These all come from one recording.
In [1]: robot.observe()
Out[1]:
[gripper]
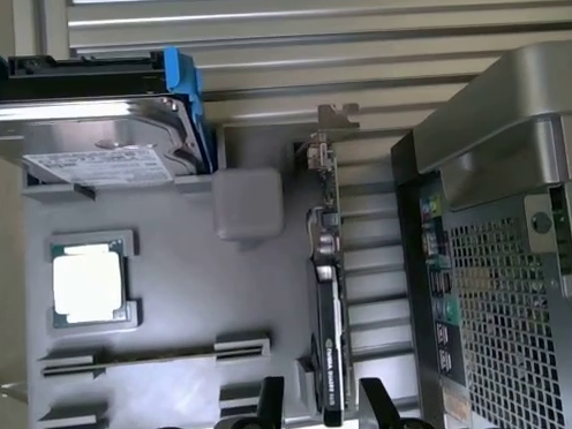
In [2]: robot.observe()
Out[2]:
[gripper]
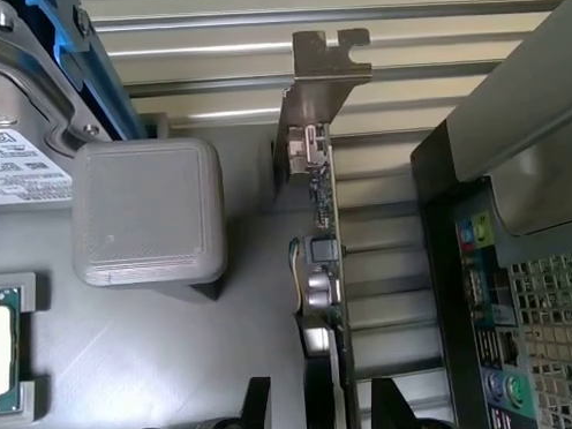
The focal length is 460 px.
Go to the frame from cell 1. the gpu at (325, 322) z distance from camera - 24.2 centimetres
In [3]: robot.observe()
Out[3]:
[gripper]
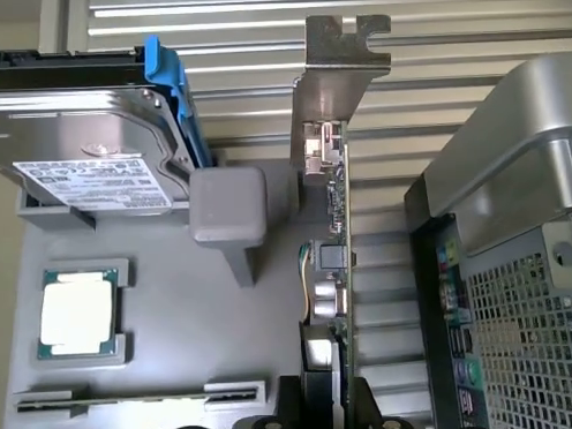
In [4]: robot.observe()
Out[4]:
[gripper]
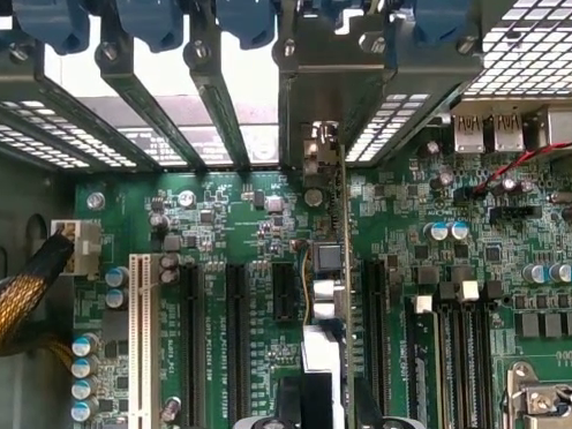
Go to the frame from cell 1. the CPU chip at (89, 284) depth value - 29.1 centimetres
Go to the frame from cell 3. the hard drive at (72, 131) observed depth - 18.7 centimetres
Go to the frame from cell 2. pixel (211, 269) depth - 8.6 centimetres
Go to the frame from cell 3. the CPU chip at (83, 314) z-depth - 27.5 centimetres
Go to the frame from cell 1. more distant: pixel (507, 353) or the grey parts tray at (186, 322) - the grey parts tray at (186, 322)
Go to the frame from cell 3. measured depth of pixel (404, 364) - 29.1 centimetres
